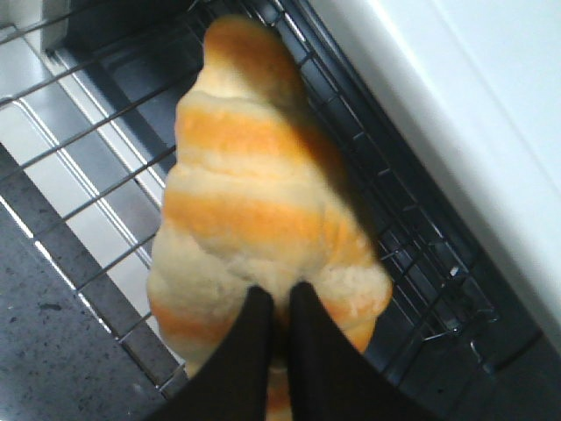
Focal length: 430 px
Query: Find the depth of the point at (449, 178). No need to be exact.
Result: Close to 9 centimetres.
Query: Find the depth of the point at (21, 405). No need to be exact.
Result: Close to 20 centimetres.
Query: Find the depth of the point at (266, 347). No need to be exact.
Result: Close to 9 centimetres.
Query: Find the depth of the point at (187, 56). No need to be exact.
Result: Close to 25 centimetres.
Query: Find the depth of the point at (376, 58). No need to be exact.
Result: Close to 9 centimetres.
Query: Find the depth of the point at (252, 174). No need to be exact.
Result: Close to 13 centimetres.
